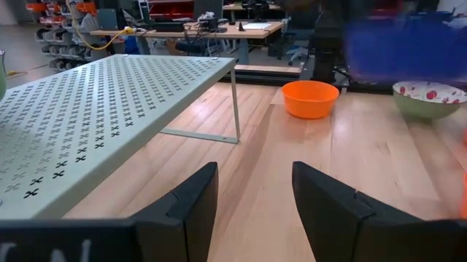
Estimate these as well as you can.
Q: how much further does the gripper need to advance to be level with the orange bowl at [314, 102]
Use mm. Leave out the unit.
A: 368
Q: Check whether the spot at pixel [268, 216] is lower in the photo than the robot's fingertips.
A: yes
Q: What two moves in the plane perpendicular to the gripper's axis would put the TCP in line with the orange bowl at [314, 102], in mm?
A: right 146, then down 46
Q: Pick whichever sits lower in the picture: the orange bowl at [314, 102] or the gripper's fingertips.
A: the gripper's fingertips
